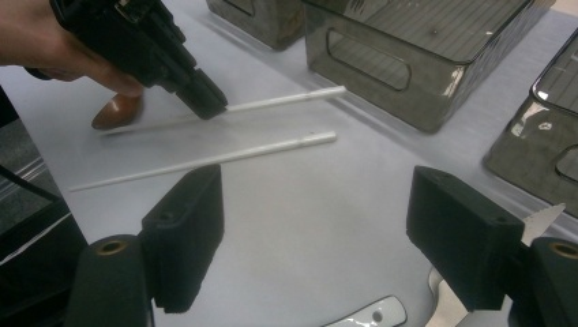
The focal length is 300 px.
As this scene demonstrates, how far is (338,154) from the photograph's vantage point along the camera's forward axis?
0.842 feet

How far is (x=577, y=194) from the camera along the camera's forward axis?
18.9 centimetres

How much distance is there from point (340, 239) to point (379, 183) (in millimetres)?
57

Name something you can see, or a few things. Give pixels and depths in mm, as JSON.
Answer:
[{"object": "brown spoon", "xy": [116, 112], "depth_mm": 295}, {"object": "chopstick", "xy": [286, 100], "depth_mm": 297}]

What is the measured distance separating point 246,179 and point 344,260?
0.343 ft

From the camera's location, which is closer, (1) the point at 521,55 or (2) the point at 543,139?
(2) the point at 543,139

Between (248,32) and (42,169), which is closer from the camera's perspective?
(248,32)

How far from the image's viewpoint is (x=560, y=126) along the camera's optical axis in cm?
16.9

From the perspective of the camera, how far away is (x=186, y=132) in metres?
0.29

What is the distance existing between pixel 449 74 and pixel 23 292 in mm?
417

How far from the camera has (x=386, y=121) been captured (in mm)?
269

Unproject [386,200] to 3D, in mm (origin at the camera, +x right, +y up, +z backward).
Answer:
(76, -28, -229)

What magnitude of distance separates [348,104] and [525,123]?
0.14m

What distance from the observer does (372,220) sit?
22.2 centimetres

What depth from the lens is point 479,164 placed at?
9.28 inches

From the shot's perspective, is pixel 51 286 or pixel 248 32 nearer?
pixel 51 286

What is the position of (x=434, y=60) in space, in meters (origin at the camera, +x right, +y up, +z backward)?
(0.100, 0.071, -0.200)

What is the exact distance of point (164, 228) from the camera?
0.07 metres
